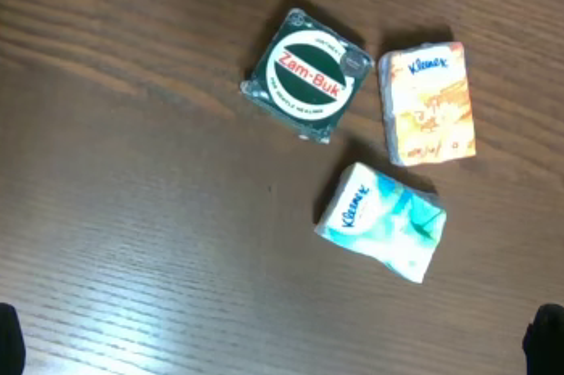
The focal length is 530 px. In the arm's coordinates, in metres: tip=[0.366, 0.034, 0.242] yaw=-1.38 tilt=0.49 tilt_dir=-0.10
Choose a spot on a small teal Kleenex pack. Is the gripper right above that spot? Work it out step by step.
Small teal Kleenex pack: at (382, 221)
Going straight down, the gripper lands at: (209, 209)
Offset right in the picture ≈ 0.105 m
Offset up in the picture ≈ -0.004 m
Picture right, in the arm's axes = (cos(yaw), sin(yaw)) = (cos(-1.38), sin(-1.38)) = (0.190, -0.982)
Picture up, in the arm's axes = (-sin(yaw), cos(yaw)) = (0.982, 0.190)
Move = offset right × picture right + offset up × picture up = 0.105 × (0.190, -0.982) + (-0.004) × (0.982, 0.190) = (0.016, -0.104) m
New position = tip + move = (0.366, 0.034) + (0.016, -0.104) = (0.382, -0.070) m
Distance to move = √(0.016² + (-0.104)²) = 0.105 m
Lined up (within 0.02 m)? 0.105 ≥ 0.02, so no
